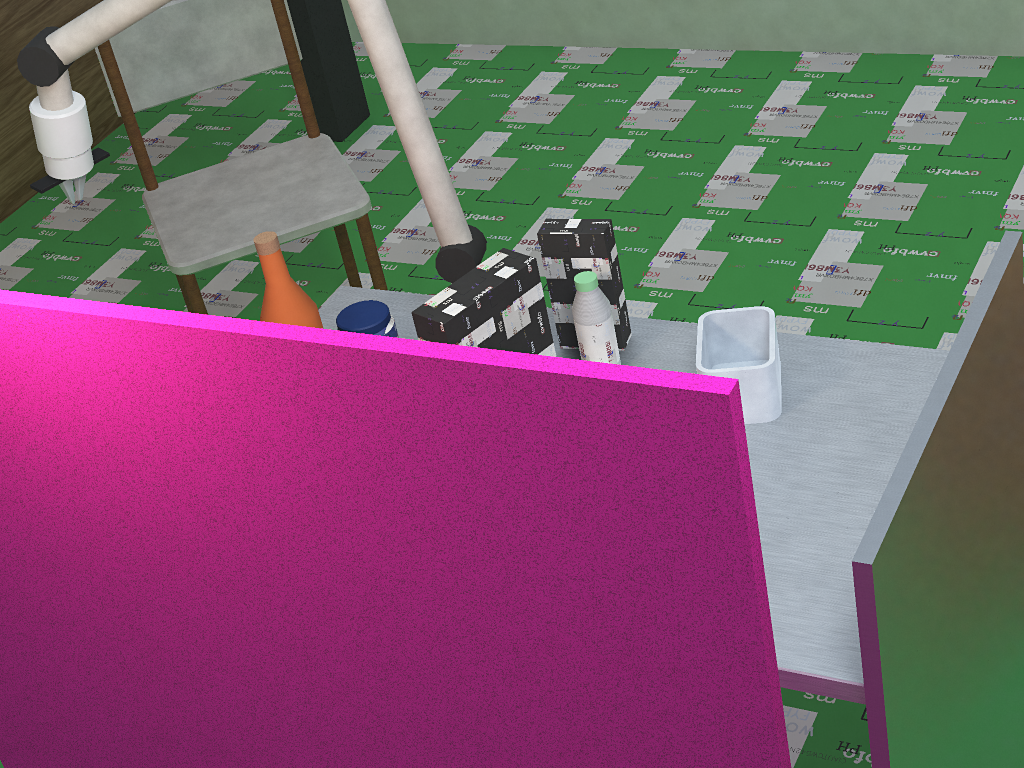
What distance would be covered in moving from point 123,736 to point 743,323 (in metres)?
0.924

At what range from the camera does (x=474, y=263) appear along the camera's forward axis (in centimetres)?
234.4

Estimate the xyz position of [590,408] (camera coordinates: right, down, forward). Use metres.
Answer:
(0.060, 0.019, 1.336)

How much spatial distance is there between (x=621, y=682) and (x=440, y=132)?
353.3cm

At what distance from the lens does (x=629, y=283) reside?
4052mm

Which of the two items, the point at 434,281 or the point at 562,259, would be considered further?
the point at 434,281

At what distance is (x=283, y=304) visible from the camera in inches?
86.84

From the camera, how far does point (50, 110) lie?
234.4cm

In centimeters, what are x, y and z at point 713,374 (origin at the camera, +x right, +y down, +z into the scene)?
(24.8, -1.2, 214.4)

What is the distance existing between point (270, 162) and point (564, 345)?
1.653m

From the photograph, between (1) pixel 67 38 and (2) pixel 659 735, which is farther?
(1) pixel 67 38

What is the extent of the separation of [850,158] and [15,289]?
2190 millimetres

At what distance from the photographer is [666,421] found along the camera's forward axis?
130.9 cm

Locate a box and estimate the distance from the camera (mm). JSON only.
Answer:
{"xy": [575, 257], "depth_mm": 2300}

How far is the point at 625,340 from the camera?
2.369 meters

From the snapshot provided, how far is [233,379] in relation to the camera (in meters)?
1.506

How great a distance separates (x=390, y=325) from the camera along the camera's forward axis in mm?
2361

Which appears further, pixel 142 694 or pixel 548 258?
pixel 548 258
